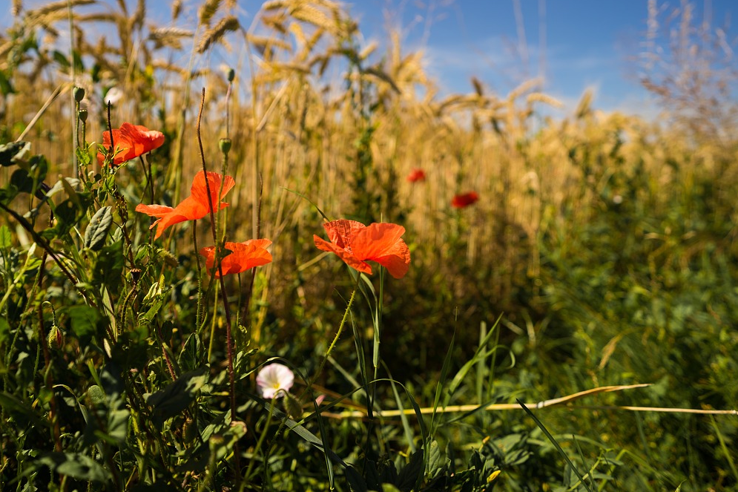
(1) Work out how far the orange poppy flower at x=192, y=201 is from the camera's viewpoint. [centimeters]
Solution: 44.1 cm
